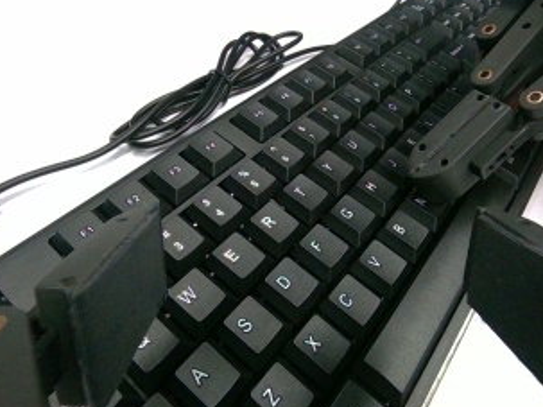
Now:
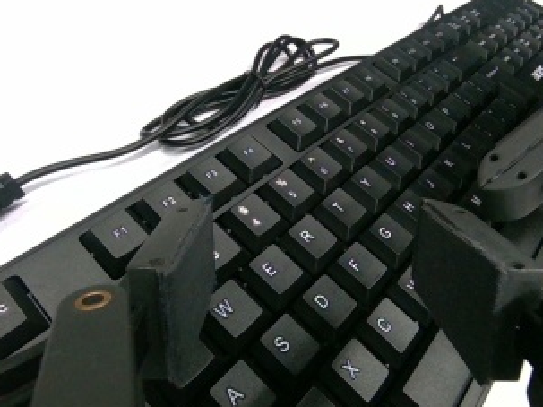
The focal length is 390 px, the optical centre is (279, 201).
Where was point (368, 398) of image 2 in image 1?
[330, 371]
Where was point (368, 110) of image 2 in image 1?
[330, 97]
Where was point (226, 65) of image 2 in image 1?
[194, 66]
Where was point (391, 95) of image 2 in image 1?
[354, 81]
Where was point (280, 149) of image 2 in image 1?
[243, 142]
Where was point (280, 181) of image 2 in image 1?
[242, 172]
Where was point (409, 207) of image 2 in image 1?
[371, 187]
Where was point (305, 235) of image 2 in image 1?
[267, 221]
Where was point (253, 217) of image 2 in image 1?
[216, 208]
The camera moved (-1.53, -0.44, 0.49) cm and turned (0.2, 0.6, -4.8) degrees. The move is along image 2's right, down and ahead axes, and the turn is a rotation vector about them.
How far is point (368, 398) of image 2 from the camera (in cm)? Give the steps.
In image 1: (330, 371)
Lens distortion: small
Without the rotation = (330, 371) rotated by (-0.2, -0.6, 4.8) degrees = (311, 376)
Disparity in x = 311 - 368 = -57 px
Pixels from centre = 311 - 279 = 32 px
Depth = (focal length * move right - pixels from centre * move ahead) / disparity = (390 * (-1.53) - 32 * 0.49) / (-57) = (-596.7 - 15.68) / (-57) = -612.38 / (-57) = 10.7 cm
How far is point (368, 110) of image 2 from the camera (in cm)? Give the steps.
In image 1: (330, 97)
Lens distortion: small
Without the rotation = (330, 97) rotated by (-0.2, -0.6, 4.8) degrees = (334, 103)
Disparity in x = 334 - 368 = -34 px
Pixels from centre = 334 - 279 = 55 px
Depth = (focal length * move right - pixels from centre * move ahead) / disparity = (390 * (-1.53) - 55 * 0.49) / (-34) = (-596.7 - 26.95) / (-34) = -623.65 / (-34) = 18.3 cm
